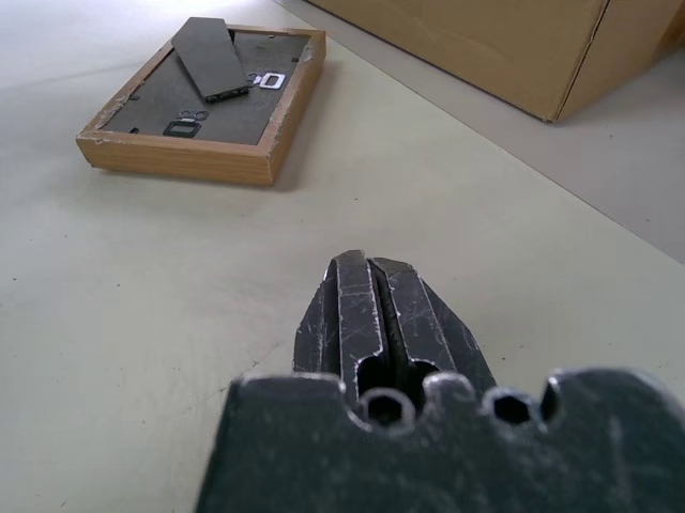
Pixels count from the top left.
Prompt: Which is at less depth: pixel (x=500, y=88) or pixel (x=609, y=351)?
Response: Pixel (x=609, y=351) is nearer.

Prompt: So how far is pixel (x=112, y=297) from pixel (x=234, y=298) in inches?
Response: About 1.8 inches, straight-line.

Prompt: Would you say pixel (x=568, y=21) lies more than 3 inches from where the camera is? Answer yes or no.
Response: Yes.

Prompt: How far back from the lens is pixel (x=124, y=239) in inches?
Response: I'd estimate 7.0 inches.

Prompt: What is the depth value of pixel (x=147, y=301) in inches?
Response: The depth is 6.2 inches.

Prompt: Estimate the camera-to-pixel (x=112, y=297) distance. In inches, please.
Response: About 6.2 inches from the camera.

